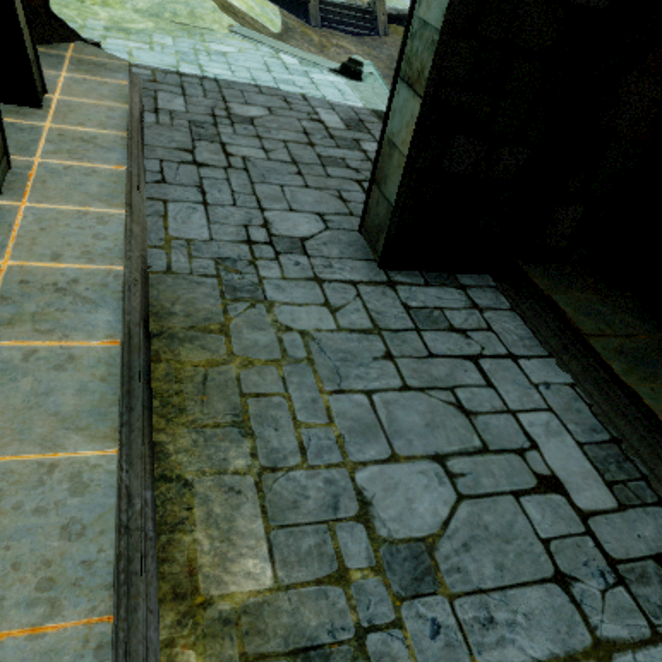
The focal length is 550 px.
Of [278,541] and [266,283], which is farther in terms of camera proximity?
[266,283]

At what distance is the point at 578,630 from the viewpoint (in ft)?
10.9

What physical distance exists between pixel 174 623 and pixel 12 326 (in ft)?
8.62

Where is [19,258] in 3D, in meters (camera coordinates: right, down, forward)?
(-2.71, -0.59, 5.06)

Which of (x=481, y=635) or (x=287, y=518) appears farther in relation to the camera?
(x=287, y=518)

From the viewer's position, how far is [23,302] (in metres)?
4.57

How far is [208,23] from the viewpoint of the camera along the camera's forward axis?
15576mm

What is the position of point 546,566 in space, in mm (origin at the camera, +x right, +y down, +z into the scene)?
(1558, 1709, 3694)

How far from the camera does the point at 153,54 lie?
12362 millimetres

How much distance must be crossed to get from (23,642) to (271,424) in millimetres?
2230

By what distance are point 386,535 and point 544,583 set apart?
1.16 metres

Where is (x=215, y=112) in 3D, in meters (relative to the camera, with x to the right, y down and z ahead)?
(-1.97, -3.69, 10.25)

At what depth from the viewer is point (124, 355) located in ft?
14.6

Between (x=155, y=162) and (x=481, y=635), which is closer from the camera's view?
(x=481, y=635)

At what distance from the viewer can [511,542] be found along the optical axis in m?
3.81

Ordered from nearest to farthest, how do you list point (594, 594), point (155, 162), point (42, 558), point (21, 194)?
point (42, 558), point (594, 594), point (21, 194), point (155, 162)

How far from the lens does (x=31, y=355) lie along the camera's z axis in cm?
410

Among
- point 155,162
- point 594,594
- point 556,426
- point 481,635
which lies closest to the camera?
point 481,635

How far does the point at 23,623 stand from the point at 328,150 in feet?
28.5

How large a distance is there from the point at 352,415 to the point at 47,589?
2.57 metres

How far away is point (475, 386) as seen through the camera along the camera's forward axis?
207 inches

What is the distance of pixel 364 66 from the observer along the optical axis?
14164 mm

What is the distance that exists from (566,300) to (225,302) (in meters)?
3.88
